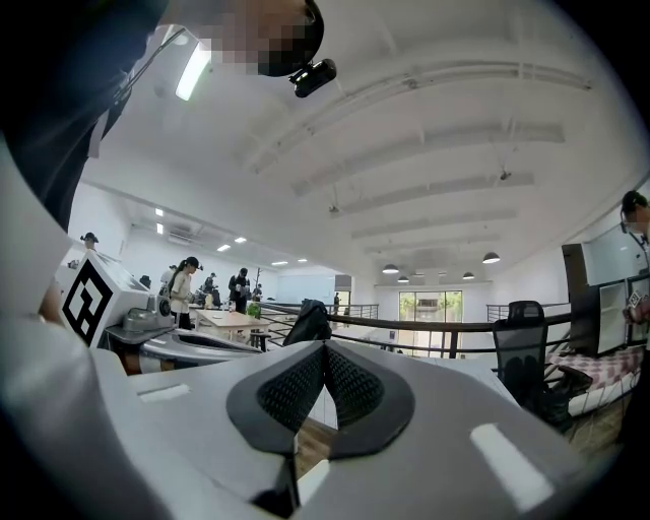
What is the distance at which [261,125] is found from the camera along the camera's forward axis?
64.30 inches

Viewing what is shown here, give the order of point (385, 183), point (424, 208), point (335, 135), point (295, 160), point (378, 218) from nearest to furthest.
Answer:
point (335, 135), point (295, 160), point (385, 183), point (424, 208), point (378, 218)

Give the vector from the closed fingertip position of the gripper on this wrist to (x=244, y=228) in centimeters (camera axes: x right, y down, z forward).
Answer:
(-146.8, -70.2, 247.6)

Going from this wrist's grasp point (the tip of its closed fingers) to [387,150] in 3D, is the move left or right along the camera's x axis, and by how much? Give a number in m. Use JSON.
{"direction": "right", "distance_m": 1.078}

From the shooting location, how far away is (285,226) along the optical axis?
3.332 m

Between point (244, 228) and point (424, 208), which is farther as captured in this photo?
point (424, 208)

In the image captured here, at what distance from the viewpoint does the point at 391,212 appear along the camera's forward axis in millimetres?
3886

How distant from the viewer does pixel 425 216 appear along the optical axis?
3809mm

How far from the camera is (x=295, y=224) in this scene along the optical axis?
138.56 inches

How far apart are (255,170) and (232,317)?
8.561 feet

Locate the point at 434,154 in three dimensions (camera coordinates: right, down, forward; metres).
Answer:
(1.929, -1.922, 2.037)

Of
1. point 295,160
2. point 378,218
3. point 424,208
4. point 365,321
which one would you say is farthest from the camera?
point 378,218

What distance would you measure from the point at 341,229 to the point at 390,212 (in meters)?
1.626

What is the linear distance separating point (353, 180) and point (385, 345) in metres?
3.020

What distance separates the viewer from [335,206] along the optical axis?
2771mm

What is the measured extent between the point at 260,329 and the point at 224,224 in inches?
71.01

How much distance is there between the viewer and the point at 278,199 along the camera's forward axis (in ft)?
10.326

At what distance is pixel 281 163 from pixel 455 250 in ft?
20.253

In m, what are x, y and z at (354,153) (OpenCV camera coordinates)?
(0.527, -1.932, 2.344)

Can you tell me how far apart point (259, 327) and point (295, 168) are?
2.864 m

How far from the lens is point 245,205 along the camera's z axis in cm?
258.5

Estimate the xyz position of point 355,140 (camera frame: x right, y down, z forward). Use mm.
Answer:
(502, -1993, 2076)

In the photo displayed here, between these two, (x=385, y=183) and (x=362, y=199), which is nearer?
(x=385, y=183)

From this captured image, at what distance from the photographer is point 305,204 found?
366.6 cm

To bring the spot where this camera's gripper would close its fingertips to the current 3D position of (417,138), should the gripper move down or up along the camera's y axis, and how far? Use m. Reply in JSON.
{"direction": "up", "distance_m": 2.054}

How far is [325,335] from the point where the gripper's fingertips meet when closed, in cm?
151.9

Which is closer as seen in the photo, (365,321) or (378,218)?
(365,321)
